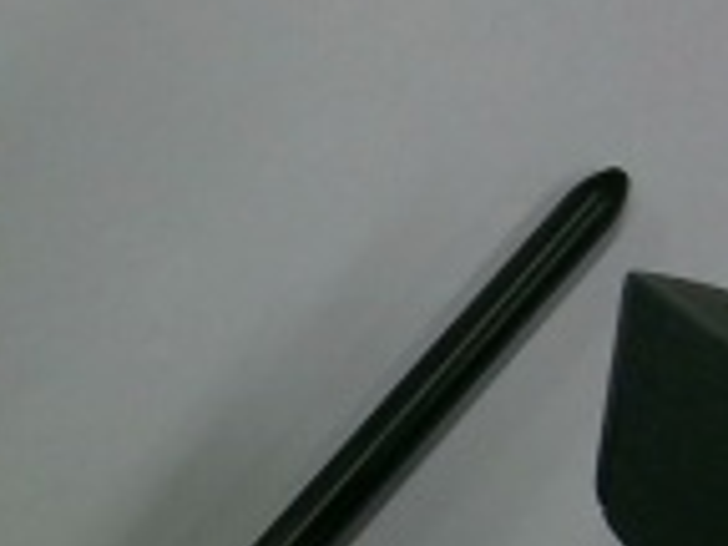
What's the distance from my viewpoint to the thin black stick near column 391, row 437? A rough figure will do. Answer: Around 15 centimeters
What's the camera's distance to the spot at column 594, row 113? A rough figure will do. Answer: Around 17 centimeters
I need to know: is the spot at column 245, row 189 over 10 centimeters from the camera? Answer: Yes
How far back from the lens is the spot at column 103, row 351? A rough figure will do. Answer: Around 15 centimeters
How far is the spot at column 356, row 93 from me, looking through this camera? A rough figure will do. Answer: Around 17 centimeters
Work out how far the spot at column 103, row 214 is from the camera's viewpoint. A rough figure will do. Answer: Around 16 centimeters
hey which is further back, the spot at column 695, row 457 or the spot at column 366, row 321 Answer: The spot at column 366, row 321
